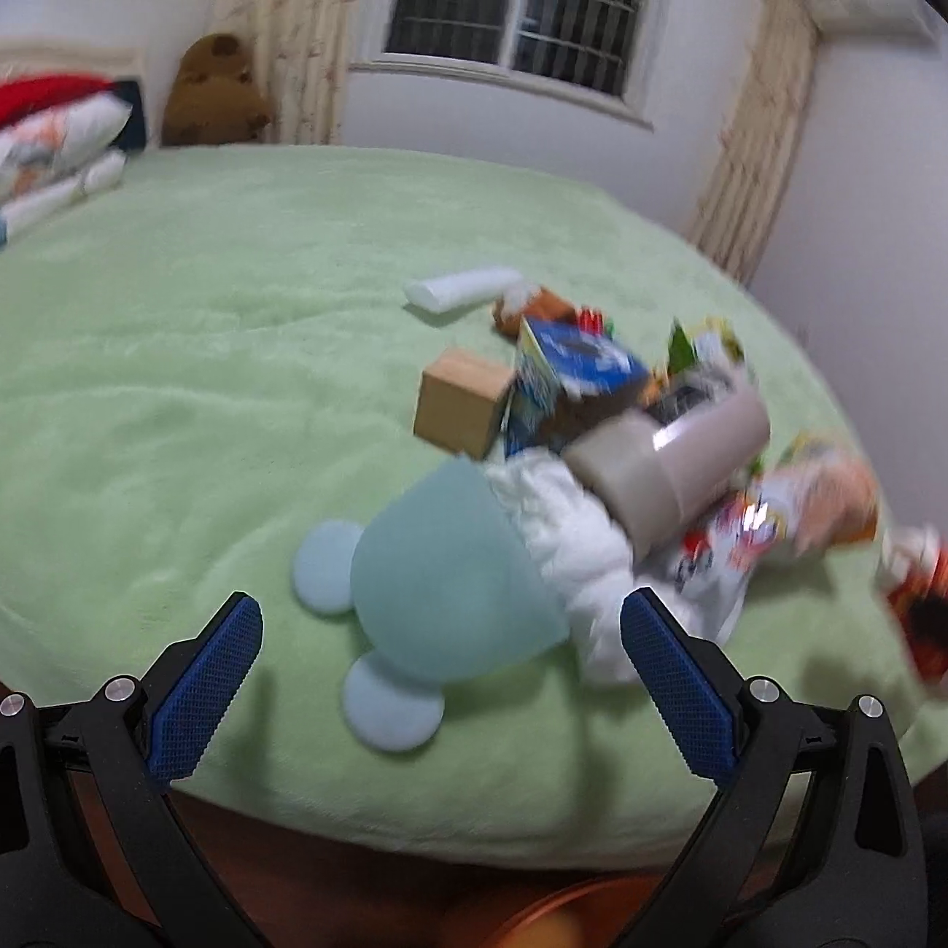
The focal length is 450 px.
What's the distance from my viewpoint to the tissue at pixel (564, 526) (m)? About 0.138 m.
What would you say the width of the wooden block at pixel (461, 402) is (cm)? Close to 3.9 cm.
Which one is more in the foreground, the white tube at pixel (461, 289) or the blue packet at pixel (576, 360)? The blue packet.
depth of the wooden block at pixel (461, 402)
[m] About 0.202 m.
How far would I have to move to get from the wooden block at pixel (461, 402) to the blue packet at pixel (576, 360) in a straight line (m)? 0.055 m
